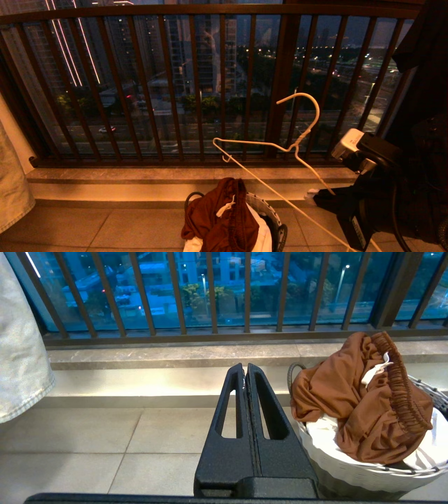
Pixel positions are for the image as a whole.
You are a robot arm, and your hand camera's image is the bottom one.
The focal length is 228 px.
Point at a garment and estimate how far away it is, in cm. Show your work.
Location: (350, 402)
Endpoints: (328, 357), (399, 462)
Apparent size = √((399 - 328)² + (462 - 357)²) = 127 px
Physical size ≈ 26.4 cm
Distance from the camera = focal length × physical size / apparent size = 228 × 26.4 / 127 = 47.4 cm
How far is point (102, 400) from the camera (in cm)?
105.1
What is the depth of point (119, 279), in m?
0.830
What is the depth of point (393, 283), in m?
0.781
